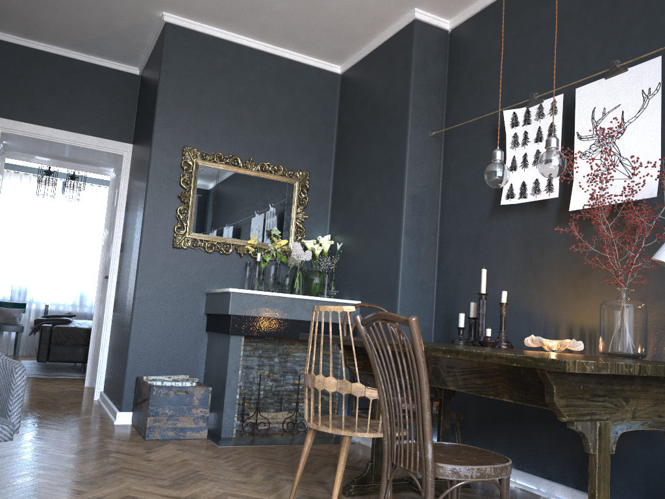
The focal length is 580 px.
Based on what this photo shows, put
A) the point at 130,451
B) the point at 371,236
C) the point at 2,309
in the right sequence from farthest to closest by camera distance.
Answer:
1. the point at 2,309
2. the point at 371,236
3. the point at 130,451

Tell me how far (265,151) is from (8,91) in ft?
7.38

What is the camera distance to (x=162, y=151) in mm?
4246

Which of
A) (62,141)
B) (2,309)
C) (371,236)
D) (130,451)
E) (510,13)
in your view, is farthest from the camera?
(2,309)

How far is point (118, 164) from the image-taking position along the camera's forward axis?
5.64 metres

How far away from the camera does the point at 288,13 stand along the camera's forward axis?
13.7 ft

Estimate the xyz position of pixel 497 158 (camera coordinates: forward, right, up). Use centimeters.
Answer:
(254, 72, 44)

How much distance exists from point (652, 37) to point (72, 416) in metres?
4.23

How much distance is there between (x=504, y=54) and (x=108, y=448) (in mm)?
3326

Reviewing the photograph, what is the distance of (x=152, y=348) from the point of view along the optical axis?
4.11 metres

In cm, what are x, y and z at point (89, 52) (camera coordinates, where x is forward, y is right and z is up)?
(505, -213, 181)

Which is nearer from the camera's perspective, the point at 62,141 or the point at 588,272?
the point at 588,272

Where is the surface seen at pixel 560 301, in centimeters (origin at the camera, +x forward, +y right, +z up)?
(300, 118, -22)

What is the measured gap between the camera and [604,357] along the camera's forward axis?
7.22 feet

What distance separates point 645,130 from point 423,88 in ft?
5.72

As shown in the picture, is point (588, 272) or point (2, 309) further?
point (2, 309)

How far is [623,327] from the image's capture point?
231 centimetres

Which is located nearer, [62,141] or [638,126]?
[638,126]

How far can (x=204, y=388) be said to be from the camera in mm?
3675

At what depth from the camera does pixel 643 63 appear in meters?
2.63

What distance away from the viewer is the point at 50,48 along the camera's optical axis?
4.99 meters

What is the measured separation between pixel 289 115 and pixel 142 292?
186 cm

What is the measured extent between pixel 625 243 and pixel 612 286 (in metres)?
0.21
